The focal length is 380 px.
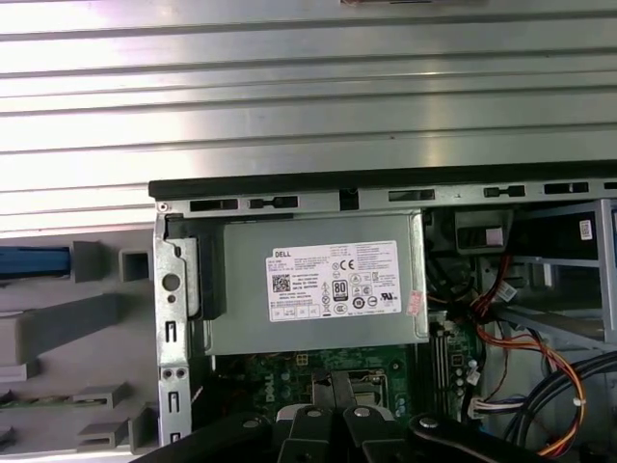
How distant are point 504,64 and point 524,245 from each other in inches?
8.16

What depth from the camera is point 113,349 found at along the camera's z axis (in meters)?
0.368

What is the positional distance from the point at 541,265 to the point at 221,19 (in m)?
0.406

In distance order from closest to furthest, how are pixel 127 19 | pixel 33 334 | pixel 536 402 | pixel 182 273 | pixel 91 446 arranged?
pixel 182 273 → pixel 33 334 → pixel 536 402 → pixel 91 446 → pixel 127 19

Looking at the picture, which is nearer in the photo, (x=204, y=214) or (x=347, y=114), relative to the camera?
(x=204, y=214)

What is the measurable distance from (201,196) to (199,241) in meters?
0.025

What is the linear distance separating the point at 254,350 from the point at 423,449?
0.141 metres

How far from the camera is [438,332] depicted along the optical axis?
360mm

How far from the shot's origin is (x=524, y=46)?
0.394 m

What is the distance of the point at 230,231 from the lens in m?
0.222

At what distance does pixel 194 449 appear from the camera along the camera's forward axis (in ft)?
0.288

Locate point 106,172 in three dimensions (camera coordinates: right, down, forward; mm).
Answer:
(-203, -64, 380)

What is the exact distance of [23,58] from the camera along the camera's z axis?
1.252 ft

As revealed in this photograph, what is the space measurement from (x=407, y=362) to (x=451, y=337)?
0.049m

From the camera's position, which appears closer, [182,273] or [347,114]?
[182,273]

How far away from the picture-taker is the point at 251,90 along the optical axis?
0.386 metres

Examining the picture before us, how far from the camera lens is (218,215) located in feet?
0.699

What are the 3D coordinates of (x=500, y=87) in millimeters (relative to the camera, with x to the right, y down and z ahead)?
(199, -155, 392)

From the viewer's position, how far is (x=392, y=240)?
22.5cm

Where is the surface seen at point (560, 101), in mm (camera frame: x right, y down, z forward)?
(262, -140, 393)

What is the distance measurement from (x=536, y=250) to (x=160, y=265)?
27.2 cm

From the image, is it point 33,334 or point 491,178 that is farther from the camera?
point 33,334

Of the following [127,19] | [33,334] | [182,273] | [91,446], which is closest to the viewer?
[182,273]
